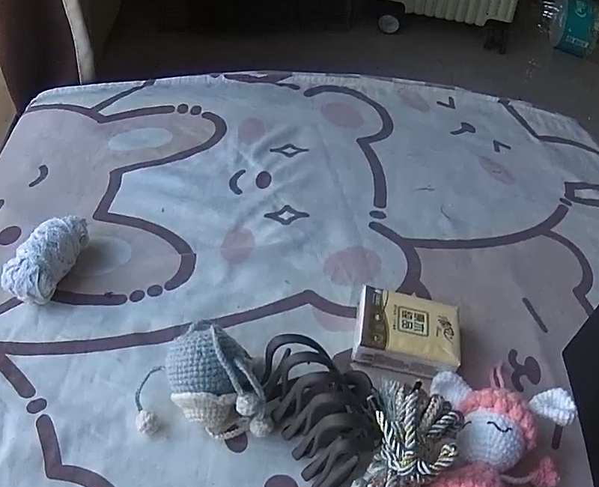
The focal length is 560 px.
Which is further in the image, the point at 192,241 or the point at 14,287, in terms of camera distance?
the point at 192,241

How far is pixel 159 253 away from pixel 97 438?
0.549 feet

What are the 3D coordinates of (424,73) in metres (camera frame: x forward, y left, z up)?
(1.120, -0.263, 0.365)

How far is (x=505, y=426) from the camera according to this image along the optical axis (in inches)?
12.35

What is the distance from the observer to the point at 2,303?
411 millimetres

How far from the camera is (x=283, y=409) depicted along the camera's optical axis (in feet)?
1.103

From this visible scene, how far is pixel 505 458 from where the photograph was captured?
0.310 meters

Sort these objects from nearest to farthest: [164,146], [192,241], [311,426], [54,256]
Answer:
[311,426], [54,256], [192,241], [164,146]

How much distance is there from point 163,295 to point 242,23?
0.902 meters

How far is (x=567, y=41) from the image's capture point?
4.363 feet

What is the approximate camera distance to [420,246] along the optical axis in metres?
0.482

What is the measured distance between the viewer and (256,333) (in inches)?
15.76

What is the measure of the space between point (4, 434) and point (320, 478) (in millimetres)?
220

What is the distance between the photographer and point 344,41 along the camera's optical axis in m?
1.186

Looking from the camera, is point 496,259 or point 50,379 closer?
point 50,379

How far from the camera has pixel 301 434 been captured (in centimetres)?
34.3

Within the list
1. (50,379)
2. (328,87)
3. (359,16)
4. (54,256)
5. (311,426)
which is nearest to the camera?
(311,426)

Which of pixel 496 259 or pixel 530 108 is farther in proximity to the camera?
pixel 530 108

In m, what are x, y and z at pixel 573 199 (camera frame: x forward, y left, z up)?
(0.574, -0.306, 0.064)

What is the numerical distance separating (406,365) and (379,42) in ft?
3.266

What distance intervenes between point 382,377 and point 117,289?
21.4cm

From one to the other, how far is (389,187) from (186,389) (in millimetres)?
299

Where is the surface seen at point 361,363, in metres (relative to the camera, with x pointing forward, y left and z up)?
(0.390, -0.045, -0.084)
